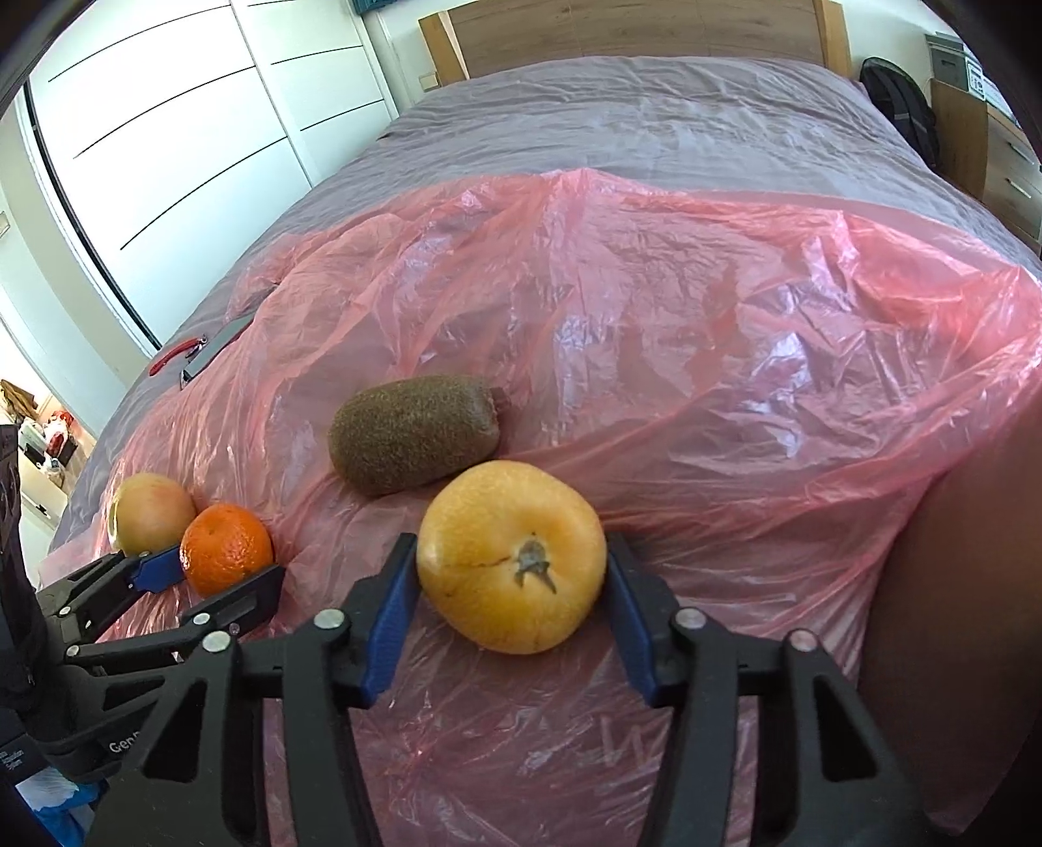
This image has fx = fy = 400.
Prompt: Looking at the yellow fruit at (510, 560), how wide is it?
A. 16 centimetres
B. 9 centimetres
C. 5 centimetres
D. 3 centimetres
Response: C

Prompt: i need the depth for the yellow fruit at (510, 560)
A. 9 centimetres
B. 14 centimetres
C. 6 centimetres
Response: A

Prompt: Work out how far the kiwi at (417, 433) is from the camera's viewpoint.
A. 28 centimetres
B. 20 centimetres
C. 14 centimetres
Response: C

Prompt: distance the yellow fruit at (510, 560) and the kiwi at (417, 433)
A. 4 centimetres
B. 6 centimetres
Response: B

